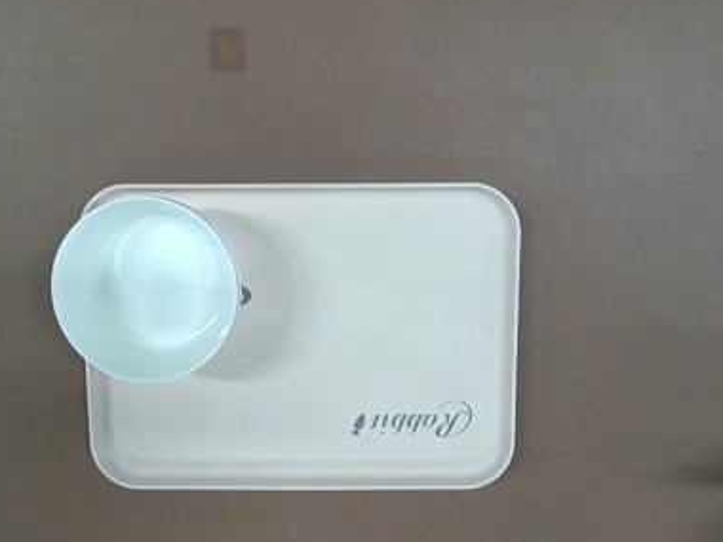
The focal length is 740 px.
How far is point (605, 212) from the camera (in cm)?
51.3
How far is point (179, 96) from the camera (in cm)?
50.4
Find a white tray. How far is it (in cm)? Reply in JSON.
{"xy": [366, 366], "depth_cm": 52.8}
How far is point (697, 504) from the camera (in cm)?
54.2
